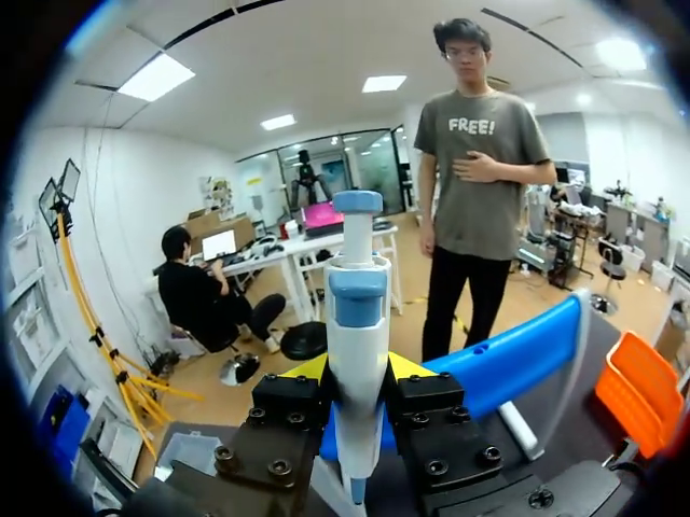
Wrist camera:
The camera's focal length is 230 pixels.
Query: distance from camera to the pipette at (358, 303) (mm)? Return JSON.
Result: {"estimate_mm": 80}
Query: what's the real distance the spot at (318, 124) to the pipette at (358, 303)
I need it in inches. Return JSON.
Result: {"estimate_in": 216.5}
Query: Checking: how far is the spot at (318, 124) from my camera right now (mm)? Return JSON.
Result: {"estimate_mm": 4394}
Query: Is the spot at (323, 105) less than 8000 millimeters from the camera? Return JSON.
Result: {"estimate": true}
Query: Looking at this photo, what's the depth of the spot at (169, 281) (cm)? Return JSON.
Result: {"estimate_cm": 103.0}
